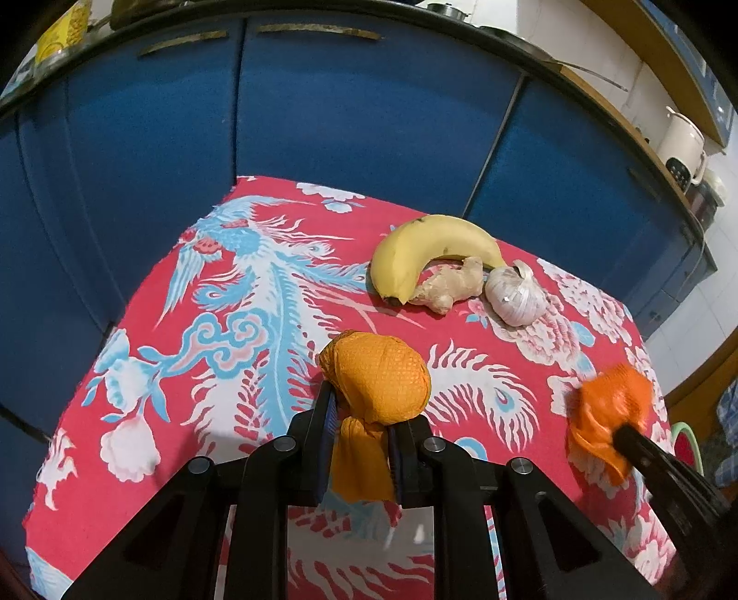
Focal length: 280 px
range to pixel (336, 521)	10.3 cm
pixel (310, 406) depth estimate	13.8 cm
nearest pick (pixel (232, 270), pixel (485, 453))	pixel (485, 453)
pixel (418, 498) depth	6.6 cm
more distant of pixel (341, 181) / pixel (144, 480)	pixel (341, 181)
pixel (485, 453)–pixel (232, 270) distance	20.3 cm
